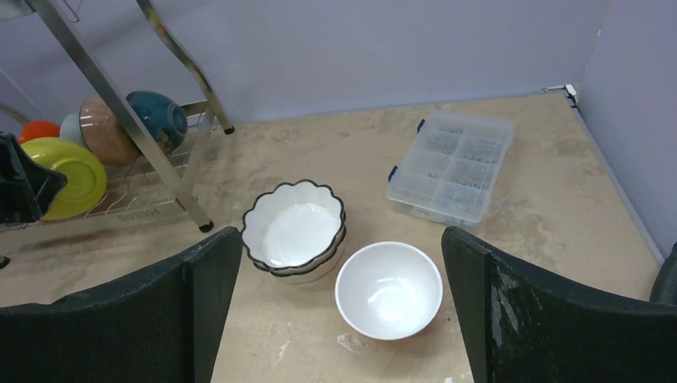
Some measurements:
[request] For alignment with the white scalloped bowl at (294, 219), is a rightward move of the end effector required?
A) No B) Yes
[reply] A) No
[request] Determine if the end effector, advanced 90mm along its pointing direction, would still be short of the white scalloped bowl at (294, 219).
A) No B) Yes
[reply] B) Yes
